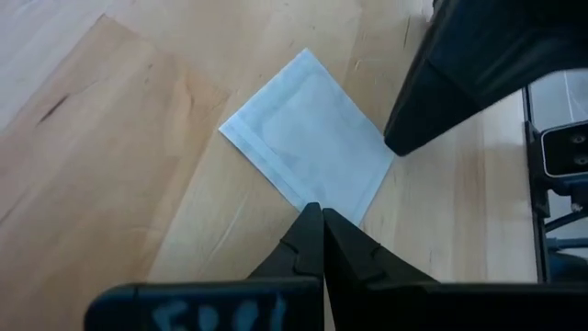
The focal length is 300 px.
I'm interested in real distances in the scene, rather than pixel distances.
Q: How far is pixel (279,248) away from pixel (345,254)?
A: 0.016 metres
Q: Checking: how far is pixel (29,238) from my camera right now?
A) 0.045 metres B) 0.072 metres
A: B
Q: How far into the scene is pixel (141,151), counting from the camera?
A) 0.043 metres B) 0.190 metres C) 0.091 metres
A: C
Q: Pixel (160,279) from pixel (29,238), distance?
A) 0.022 metres B) 0.033 metres
A: B
Q: i need the depth for pixel (77,275)
A) 0.342 metres B) 0.036 metres C) 0.161 metres D) 0.076 metres
A: D
Q: Pixel (160,279) — depth?
A) 0.085 metres B) 0.171 metres C) 0.042 metres D) 0.021 metres
A: A
